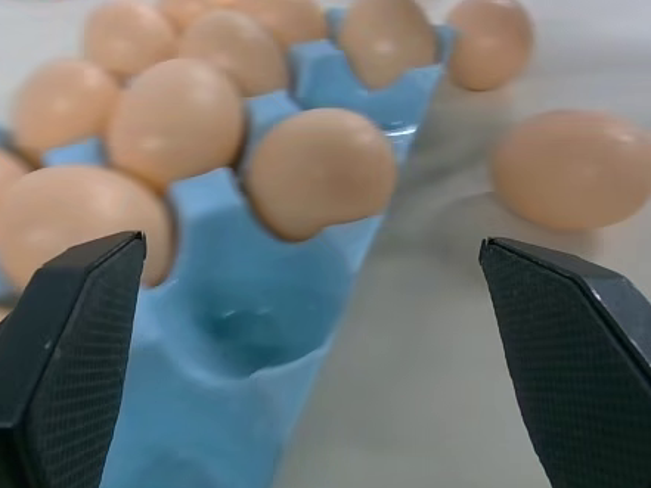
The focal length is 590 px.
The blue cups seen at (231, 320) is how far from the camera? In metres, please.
Close to 0.143 metres.
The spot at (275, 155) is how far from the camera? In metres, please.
Close to 0.148 metres.
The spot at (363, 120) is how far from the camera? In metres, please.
Close to 0.155 metres.
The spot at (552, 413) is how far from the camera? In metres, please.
Close to 0.083 metres.
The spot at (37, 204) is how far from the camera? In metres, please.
Close to 0.129 metres.
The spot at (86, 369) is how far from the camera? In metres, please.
Close to 0.071 metres.
